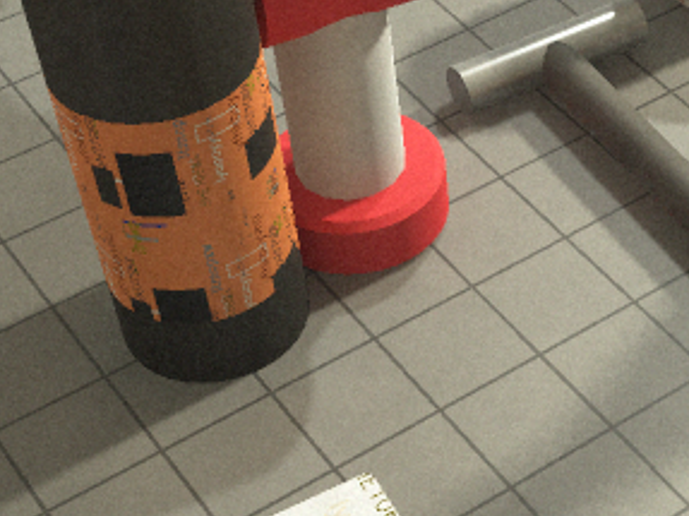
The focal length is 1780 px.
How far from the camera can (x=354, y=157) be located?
0.84 metres

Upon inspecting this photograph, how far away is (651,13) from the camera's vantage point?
993 mm

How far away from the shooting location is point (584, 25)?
94.9 centimetres

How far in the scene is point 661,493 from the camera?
75.6cm

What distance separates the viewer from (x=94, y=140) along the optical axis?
0.74 meters
